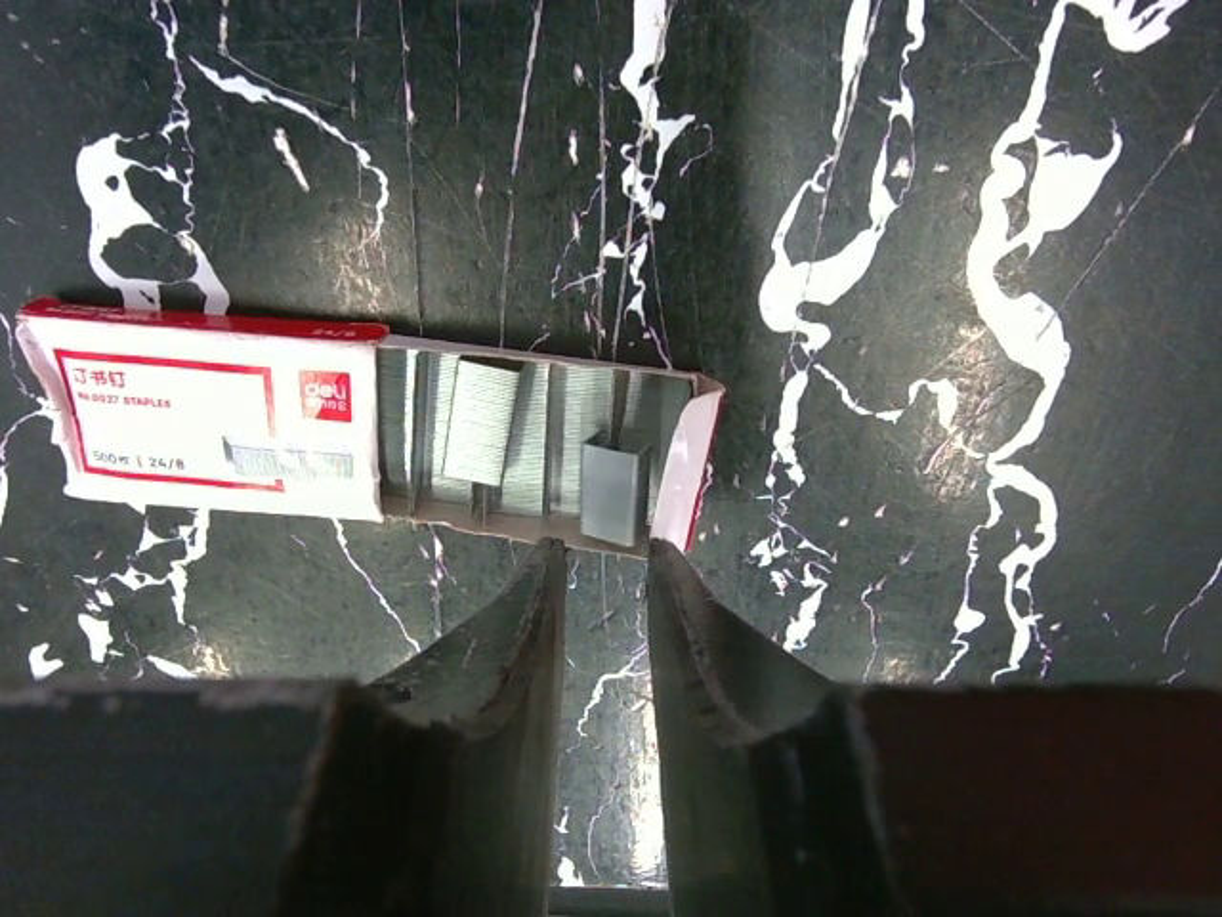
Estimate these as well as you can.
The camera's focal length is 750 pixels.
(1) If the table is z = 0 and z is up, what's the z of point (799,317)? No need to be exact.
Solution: 0 mm.
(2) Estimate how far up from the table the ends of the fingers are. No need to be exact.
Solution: 21 mm.
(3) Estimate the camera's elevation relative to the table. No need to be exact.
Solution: 147 mm.
